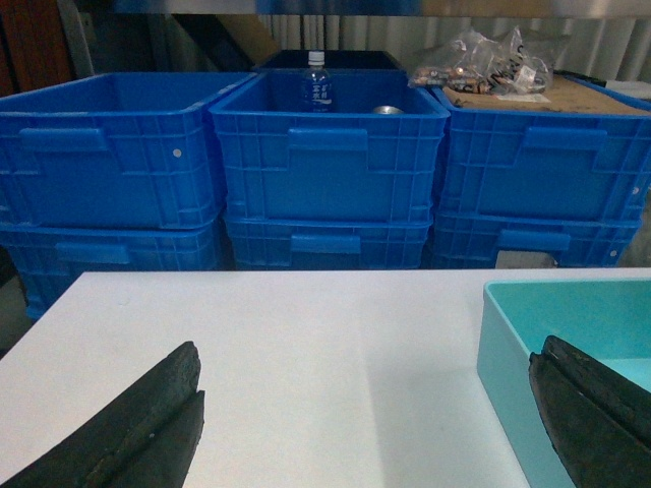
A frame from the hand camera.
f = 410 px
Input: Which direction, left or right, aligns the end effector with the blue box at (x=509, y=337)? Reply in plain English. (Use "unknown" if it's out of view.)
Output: The answer is right.
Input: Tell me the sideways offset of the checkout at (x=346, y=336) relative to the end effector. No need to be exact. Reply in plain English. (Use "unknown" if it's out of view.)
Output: unknown
